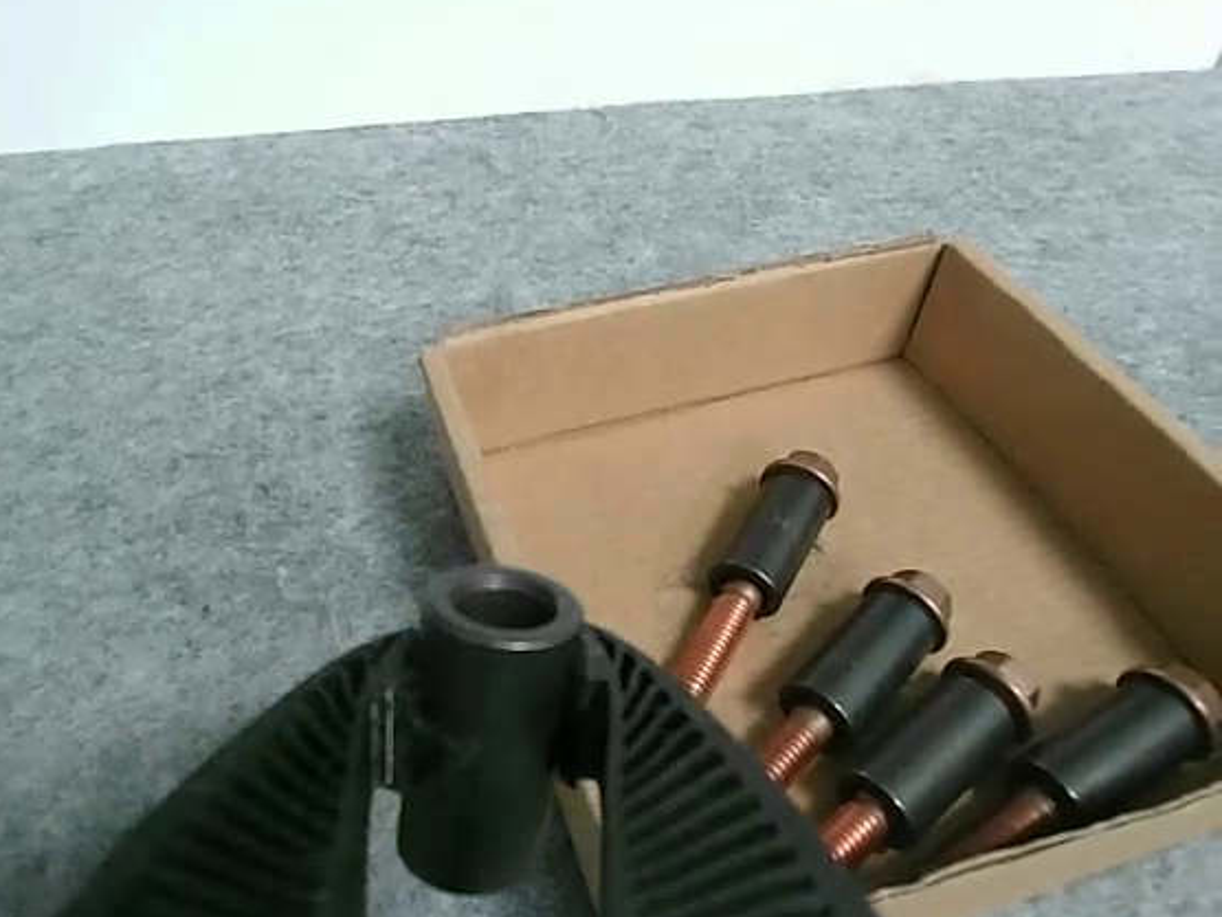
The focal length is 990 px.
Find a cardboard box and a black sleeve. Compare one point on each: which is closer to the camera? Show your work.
Cardboard box: at (673, 328), depth ≈ 26.4 cm
Black sleeve: at (484, 711), depth ≈ 10.7 cm
Depths: 10.7 < 26.4
Closer: black sleeve
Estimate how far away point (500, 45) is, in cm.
40.5
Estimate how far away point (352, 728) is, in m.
0.103
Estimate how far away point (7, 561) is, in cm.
24.7
